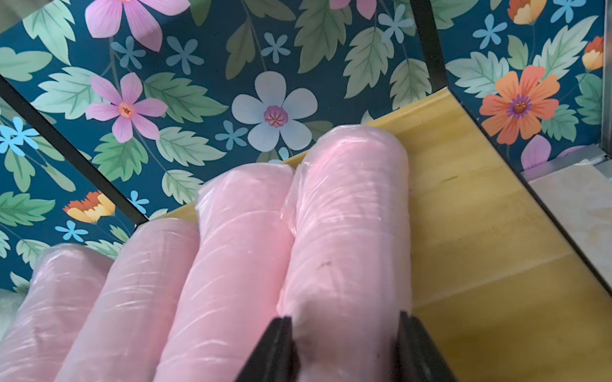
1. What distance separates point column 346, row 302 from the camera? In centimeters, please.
about 9.9 cm
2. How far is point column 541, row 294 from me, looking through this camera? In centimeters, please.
about 12.0 cm
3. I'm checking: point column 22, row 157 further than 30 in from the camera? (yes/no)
no
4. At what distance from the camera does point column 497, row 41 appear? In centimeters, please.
about 29.3 cm
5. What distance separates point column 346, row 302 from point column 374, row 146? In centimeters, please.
about 7.5 cm
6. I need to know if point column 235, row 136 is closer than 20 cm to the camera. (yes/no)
no
